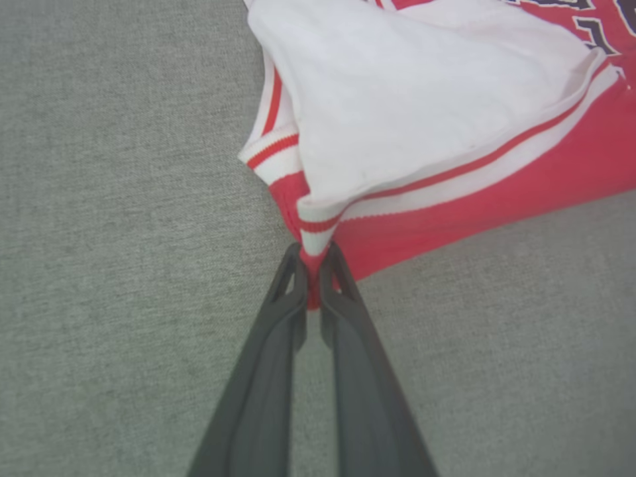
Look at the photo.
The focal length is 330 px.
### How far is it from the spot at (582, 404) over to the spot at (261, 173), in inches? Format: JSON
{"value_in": 6.9}

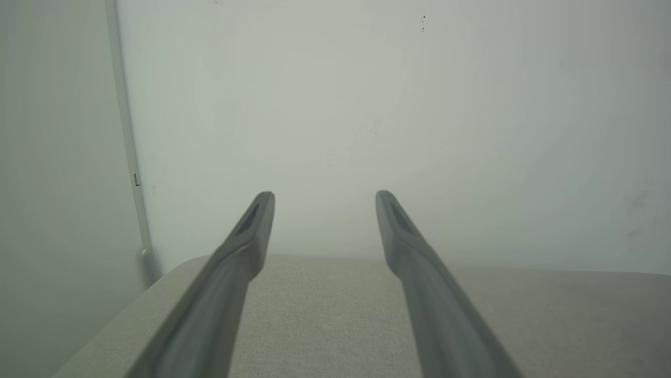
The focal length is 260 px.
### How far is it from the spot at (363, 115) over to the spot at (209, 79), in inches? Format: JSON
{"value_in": 15.8}

